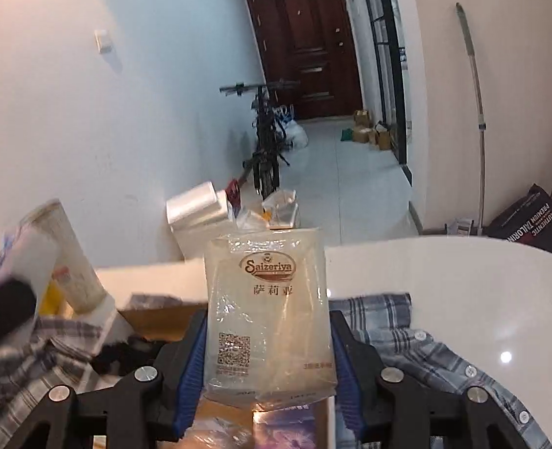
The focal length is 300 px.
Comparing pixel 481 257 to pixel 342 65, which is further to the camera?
pixel 342 65

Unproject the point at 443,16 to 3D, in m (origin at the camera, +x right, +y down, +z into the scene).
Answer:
(0.693, -0.864, 0.876)

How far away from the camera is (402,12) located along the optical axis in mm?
1080

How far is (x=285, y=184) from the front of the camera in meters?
2.410

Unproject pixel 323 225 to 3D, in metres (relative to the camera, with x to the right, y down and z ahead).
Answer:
(0.288, 0.006, 1.833)

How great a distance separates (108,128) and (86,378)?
106.6cm

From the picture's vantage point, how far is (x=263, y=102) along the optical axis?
2.206 m

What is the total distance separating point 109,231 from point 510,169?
181.5cm

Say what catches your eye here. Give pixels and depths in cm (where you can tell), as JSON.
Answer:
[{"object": "white round table", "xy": [486, 295], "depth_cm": 28.8}, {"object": "bicycle", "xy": [266, 133], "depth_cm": 232.0}, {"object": "clear Saizeriya napkin packet", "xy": [268, 313]}]

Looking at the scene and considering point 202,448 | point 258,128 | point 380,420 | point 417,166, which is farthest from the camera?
point 258,128

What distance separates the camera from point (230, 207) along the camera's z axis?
4.679 ft

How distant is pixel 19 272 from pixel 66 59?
112.0 centimetres

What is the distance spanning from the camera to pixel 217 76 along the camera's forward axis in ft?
7.044

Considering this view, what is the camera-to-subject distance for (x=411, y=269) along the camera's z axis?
0.354m

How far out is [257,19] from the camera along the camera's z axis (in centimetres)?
318.7

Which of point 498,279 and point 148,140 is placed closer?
point 498,279

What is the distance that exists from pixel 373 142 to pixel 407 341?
2804 millimetres

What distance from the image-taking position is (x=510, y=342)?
0.228m
